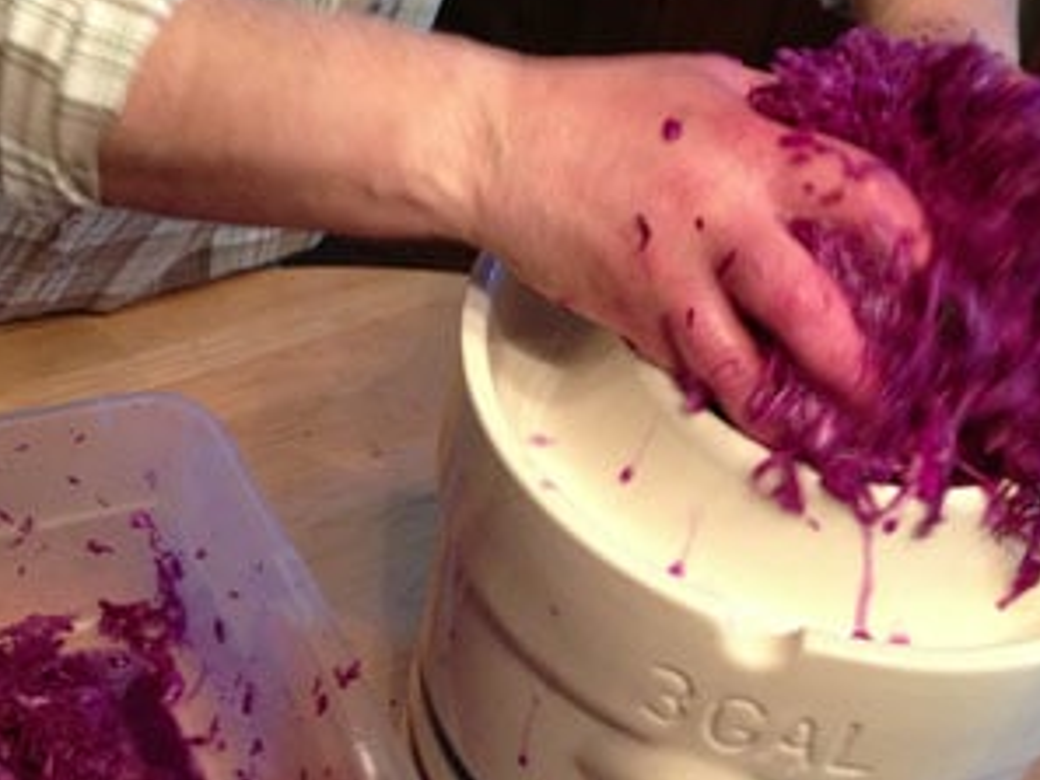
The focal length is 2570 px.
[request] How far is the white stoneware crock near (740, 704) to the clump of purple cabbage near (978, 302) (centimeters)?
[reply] 16.0 centimeters.
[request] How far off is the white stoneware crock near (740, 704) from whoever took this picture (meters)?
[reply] 0.869 meters.
